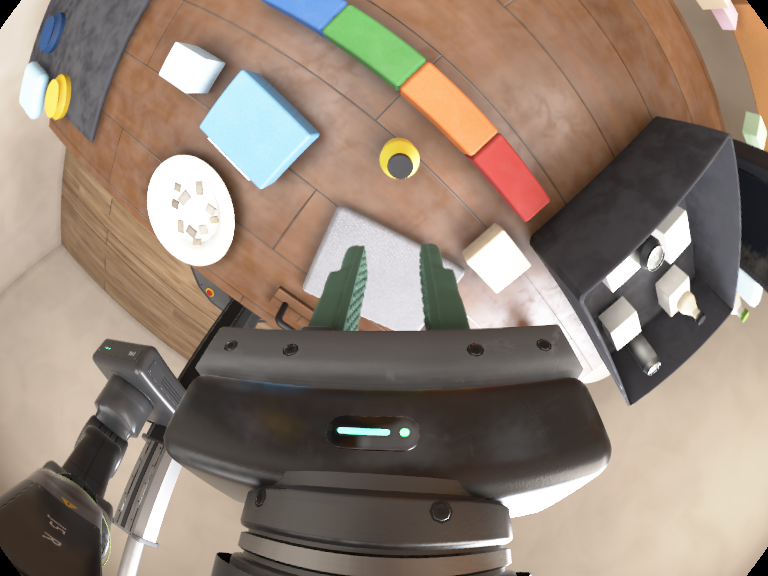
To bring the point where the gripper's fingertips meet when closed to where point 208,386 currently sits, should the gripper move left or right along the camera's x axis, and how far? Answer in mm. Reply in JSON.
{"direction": "left", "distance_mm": 52}

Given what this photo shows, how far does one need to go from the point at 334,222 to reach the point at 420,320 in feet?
0.790

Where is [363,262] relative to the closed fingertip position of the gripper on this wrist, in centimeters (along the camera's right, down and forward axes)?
(-1.6, 0.3, -1.4)

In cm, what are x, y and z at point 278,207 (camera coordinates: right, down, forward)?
(-17.4, -13.3, 42.6)

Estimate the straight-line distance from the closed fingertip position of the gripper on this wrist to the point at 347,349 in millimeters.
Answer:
97

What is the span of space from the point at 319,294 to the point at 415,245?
0.637 feet

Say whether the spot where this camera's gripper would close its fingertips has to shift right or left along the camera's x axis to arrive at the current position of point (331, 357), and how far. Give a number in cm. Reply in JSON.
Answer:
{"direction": "left", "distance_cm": 1.9}

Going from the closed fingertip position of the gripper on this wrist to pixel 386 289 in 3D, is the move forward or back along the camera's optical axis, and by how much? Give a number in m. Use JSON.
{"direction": "forward", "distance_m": 0.323}

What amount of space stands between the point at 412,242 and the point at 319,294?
19.2 centimetres

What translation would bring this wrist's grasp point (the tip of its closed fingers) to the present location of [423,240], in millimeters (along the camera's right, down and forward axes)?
(60, -61, 289)

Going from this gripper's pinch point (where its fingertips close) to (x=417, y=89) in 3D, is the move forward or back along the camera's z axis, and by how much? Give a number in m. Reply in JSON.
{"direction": "forward", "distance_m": 0.116}

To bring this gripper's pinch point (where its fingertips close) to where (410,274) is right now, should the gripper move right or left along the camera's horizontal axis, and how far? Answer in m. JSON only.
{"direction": "right", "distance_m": 0.039}

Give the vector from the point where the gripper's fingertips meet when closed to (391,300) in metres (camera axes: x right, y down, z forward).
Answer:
(0.008, 0.039, 0.336)

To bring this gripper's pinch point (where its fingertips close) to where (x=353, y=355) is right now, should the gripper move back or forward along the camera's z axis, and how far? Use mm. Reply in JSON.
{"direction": "back", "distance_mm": 92}

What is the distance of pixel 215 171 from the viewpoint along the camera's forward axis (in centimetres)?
36.8

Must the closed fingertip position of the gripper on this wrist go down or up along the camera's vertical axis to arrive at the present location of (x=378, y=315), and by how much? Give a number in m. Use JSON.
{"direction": "down", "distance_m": 0.068}

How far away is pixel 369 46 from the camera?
0.815 ft

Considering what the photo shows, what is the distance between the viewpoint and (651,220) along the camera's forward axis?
0.232 m

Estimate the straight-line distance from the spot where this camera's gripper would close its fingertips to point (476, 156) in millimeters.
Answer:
250

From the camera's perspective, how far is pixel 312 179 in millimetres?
400
